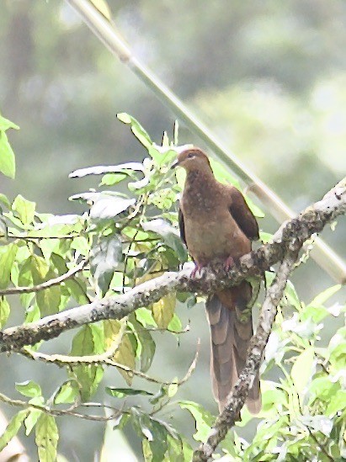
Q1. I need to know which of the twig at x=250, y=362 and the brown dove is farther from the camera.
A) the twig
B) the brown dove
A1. B)

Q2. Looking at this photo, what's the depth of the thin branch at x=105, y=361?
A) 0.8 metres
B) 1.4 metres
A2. B)

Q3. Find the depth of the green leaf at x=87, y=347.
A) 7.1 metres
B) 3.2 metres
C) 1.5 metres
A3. C)

